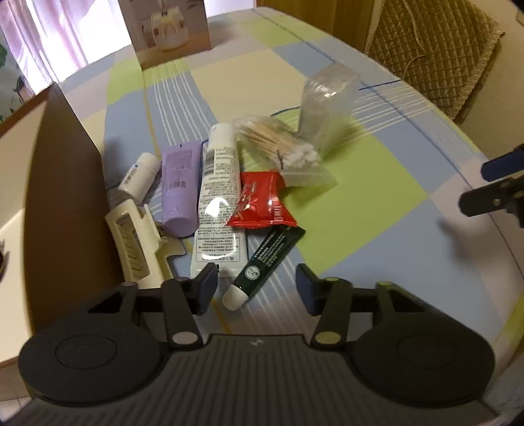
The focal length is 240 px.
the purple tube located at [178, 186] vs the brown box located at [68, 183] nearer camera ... brown box
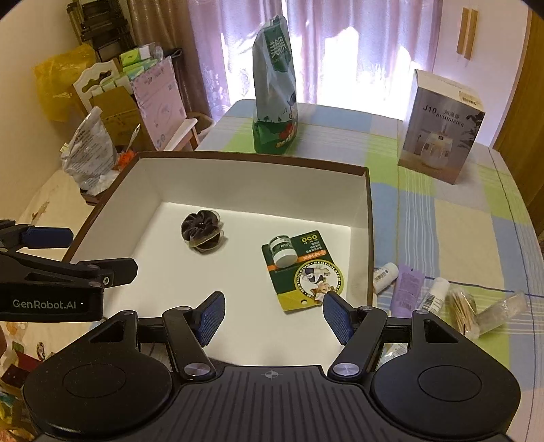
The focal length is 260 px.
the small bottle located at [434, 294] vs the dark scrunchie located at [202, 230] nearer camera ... small bottle
